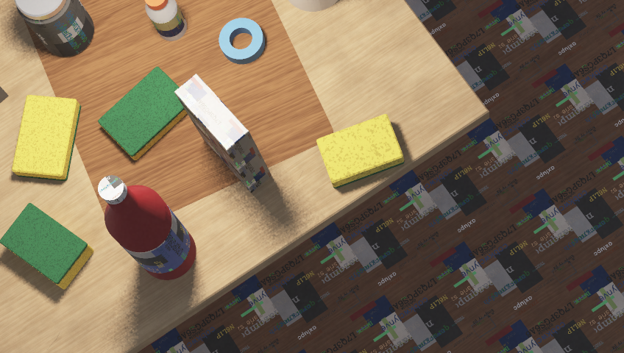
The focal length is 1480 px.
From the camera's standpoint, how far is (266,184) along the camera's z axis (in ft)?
6.52

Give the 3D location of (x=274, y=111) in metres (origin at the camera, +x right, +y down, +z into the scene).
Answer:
(-0.052, -0.089, 2.017)

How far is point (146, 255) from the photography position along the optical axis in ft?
6.03

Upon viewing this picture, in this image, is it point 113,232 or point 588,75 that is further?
point 588,75

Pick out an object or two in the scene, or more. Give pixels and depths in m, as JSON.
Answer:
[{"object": "sponge", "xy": [46, 137], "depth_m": 2.019}]

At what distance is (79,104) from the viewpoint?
2044mm

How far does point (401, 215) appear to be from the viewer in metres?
2.88

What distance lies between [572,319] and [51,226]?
117.7cm

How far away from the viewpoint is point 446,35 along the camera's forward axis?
9.758 ft

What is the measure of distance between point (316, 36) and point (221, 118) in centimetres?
27.6

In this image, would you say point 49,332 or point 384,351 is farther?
point 384,351

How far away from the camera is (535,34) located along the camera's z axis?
295.1 centimetres

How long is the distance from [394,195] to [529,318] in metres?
0.35

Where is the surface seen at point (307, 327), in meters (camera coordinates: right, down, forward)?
(-0.008, 0.289, 2.833)

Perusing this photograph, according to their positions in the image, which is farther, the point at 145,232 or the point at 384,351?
the point at 384,351

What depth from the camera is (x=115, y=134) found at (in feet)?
6.59

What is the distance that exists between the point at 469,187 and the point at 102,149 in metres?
1.03

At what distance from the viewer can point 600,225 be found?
111.03 inches
